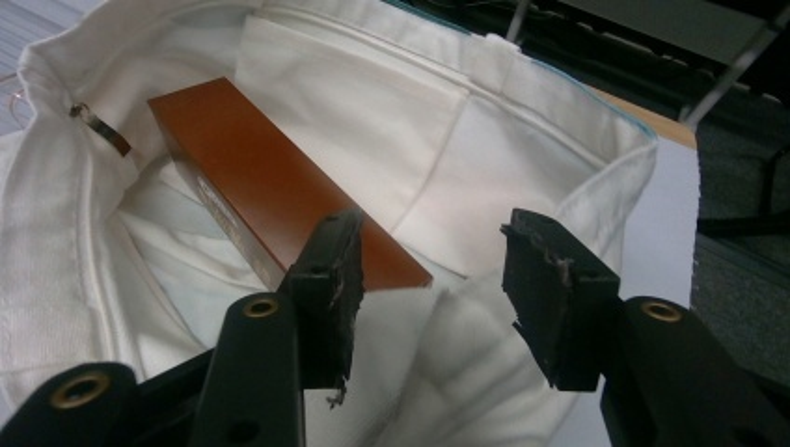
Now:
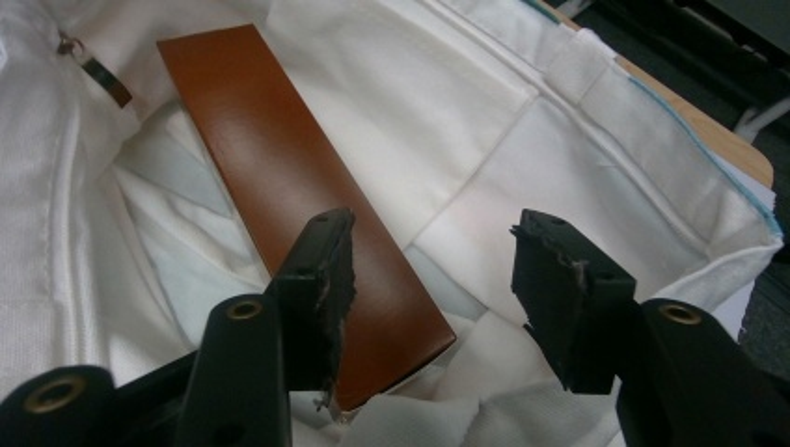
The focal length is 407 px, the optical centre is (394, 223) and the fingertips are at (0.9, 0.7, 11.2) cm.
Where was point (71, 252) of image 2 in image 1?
[97, 268]
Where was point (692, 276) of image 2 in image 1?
[593, 180]
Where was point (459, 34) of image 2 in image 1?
[394, 58]
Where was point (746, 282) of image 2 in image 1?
[644, 181]
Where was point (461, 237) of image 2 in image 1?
[431, 225]
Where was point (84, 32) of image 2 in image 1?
[89, 99]
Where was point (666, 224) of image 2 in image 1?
[585, 162]
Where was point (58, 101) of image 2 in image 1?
[75, 150]
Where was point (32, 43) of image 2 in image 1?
[52, 106]
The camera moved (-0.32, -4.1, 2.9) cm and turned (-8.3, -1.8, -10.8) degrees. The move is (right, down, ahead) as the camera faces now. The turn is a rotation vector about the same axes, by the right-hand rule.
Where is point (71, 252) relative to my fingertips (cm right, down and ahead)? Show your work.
Match in image 1: (97, 268)
Lens distortion: small
Without the rotation = (97, 268) rotated by (8.3, 1.8, 10.8) degrees = (117, 155)
Disparity in y = 155 − 252 = -97 px
Pixels from centre = 155 − 223 = -68 px
Depth = (focal length × move down − pixels from centre × move ahead) ÷ disparity = (407 × (-4.1) − (-68) × 2.9) ÷ (-97) = (-1668.7 − (-197.2)) ÷ (-97) = -1471.5 ÷ (-97) = 15.2 cm
Right of the camera = (x − centre x) × depth ÷ focal length = (71 − 394) × 15.2 ÷ 407 = -12.1 cm
Down from the camera = (y − centre y) × depth ÷ focal length = (252 − 223) × 15.2 ÷ 407 = 1.1 cm
From the fingertips = (right, down, depth) − fingertips = (-12.1, 1.1, 15.2) − (0.9, 0.7, 11.2) = (-13.0, 0.4, 4.0) cm
Between the fingers? no
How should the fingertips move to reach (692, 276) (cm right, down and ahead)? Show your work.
Match in image 1: (593, 180)
Lens distortion: small
Without the rotation = (593, 180) rotated by (8.3, 1.8, 10.8) degrees = (624, 159)
Disparity in y = 159 − 276 = -117 px
Pixels from centre = 159 − 223 = -64 px
Depth = (focal length × move down − pixels from centre × move ahead) ÷ disparity = (407 × (-4.1) − (-64) × 2.9) ÷ (-117) = (-1668.7 − (-185.6)) ÷ (-117) = -1483.1 ÷ (-117) = 12.7 cm
Right of the camera = (x − centre x) × depth ÷ focal length = (692 − 394) × 12.7 ÷ 407 = 9.3 cm
Down from the camera = (y − centre y) × depth ÷ focal length = (276 − 223) × 12.7 ÷ 407 = 1.7 cm
From the fingertips = (right, down, depth) − fingertips = (9.3, 1.7, 12.7) − (0.9, 0.7, 11.2) = (8.4, 1.0, 1.5) cm
Between the fingers? no
